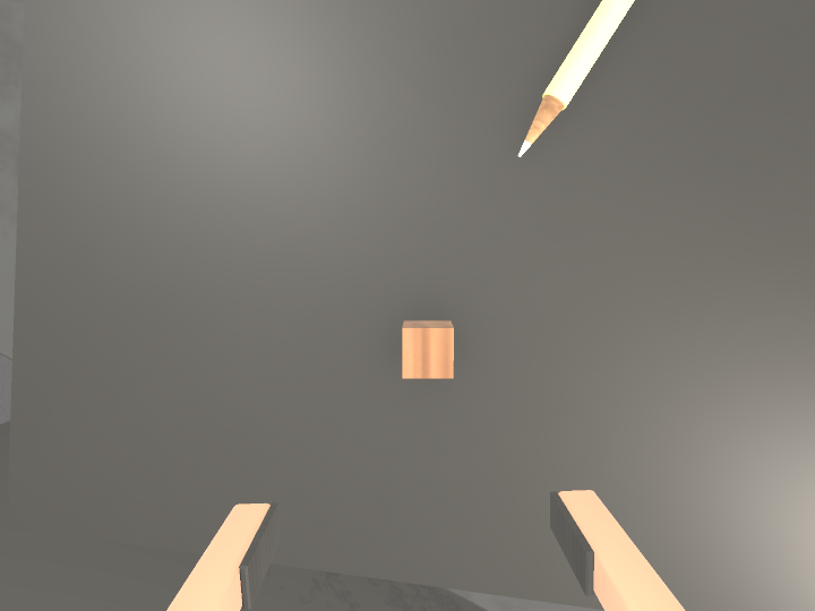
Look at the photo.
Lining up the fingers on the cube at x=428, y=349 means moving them 0.2 in to the right and 1.3 in up.
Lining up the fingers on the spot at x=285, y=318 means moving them 1.8 in to the left and 1.6 in up.
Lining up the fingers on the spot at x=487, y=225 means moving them 1.0 in to the right and 2.9 in up.
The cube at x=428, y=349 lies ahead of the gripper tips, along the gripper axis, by 1.6 in.
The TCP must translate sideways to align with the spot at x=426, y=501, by 0.2 in to the right.
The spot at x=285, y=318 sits 6.8 in from the camera.
